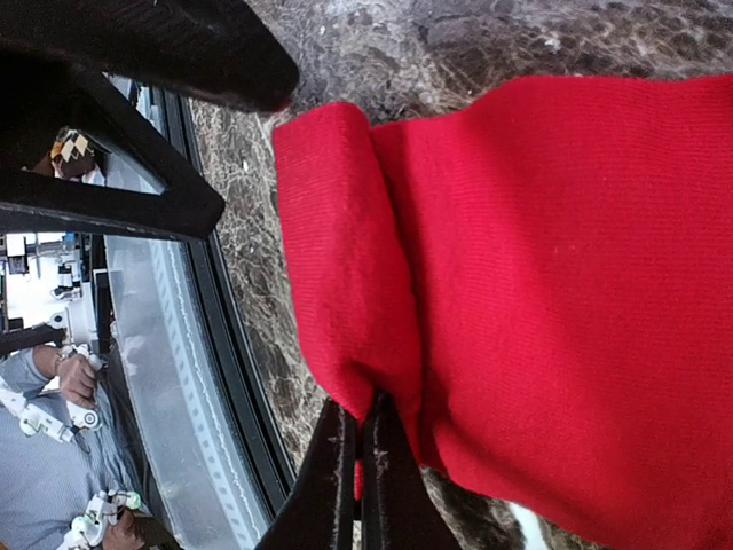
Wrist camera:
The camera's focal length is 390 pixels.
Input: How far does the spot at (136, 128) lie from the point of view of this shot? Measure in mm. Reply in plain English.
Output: The depth of the spot at (136, 128) is 90 mm.
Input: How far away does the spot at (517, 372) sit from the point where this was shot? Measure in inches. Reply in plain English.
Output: Measured from the camera, the spot at (517, 372) is 2.5 in away.
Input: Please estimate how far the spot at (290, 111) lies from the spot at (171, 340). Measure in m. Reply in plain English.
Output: The spot at (290, 111) and the spot at (171, 340) are 0.201 m apart.
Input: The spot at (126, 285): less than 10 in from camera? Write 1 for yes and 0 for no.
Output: 0
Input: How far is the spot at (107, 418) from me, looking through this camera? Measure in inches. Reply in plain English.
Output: Along the camera's viewing axis, the spot at (107, 418) is 30.7 in out.
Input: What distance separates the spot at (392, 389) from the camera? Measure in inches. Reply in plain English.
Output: The spot at (392, 389) has a depth from the camera of 3.1 in.
